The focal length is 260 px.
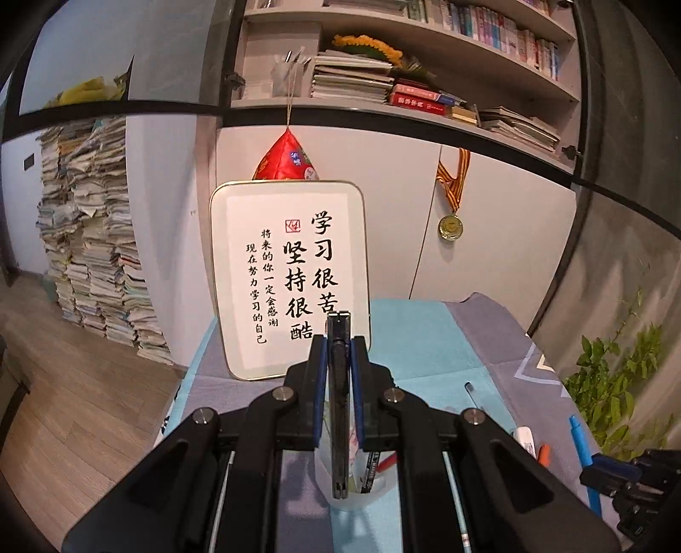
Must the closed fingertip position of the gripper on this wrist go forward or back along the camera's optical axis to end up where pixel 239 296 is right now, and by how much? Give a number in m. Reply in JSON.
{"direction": "forward", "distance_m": 0.158}

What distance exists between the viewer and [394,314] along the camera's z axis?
0.46 m

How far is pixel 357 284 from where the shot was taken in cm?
33.9

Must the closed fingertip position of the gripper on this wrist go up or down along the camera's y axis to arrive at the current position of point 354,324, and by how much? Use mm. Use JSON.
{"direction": "down", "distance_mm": 28}

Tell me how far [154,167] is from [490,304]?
33.16 inches

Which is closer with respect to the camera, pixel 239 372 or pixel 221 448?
pixel 221 448

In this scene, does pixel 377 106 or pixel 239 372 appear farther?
pixel 377 106

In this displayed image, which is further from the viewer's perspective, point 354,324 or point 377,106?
point 377,106

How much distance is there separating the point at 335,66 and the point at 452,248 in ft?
1.82

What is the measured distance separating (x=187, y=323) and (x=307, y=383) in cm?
76.4

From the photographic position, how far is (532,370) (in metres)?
0.34

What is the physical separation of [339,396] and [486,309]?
49.2 cm

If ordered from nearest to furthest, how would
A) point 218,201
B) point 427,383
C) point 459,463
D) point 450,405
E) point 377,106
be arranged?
1. point 459,463
2. point 218,201
3. point 450,405
4. point 427,383
5. point 377,106

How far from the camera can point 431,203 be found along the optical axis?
58.9cm

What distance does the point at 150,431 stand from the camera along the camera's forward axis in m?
0.59

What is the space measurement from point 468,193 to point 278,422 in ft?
2.15

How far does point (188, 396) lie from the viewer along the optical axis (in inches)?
10.13

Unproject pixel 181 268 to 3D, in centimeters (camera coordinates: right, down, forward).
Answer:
(-42.2, -2.5, 59.2)

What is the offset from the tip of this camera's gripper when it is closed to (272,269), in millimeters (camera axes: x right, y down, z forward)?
(-81, -44, 170)

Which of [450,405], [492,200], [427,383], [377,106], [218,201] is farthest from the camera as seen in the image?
[492,200]

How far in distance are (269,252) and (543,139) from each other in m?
0.92

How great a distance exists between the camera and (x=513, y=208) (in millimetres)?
585

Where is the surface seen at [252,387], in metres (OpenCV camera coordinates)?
(-0.111, 0.137, 0.292)

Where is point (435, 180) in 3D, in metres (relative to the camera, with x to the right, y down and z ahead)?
(0.220, -0.231, 0.560)

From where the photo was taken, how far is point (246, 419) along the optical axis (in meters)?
0.07

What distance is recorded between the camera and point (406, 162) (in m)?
0.54

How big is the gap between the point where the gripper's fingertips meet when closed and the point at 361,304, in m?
0.21
